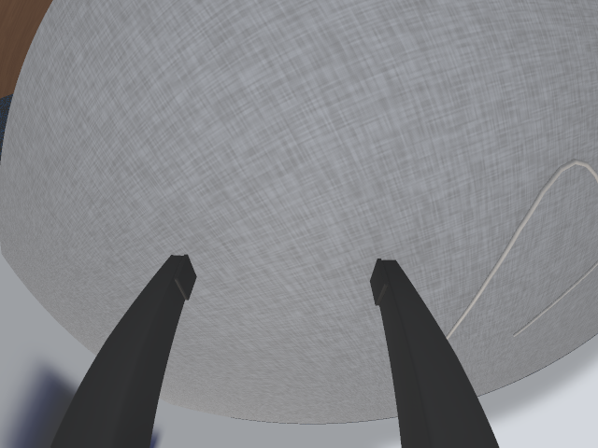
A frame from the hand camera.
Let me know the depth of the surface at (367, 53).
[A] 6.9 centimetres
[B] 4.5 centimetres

A

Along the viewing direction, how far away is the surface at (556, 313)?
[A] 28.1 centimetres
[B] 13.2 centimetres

B

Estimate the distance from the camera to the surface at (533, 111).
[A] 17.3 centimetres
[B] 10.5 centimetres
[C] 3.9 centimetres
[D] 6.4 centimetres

D

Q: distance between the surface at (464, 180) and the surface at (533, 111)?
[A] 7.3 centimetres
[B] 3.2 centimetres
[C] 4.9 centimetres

C

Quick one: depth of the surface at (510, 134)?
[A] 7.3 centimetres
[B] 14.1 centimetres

A

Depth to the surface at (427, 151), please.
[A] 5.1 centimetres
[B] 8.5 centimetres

B

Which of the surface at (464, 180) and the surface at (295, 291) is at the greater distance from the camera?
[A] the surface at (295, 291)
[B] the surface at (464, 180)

A

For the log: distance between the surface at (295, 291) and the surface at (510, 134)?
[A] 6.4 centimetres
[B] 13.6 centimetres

B

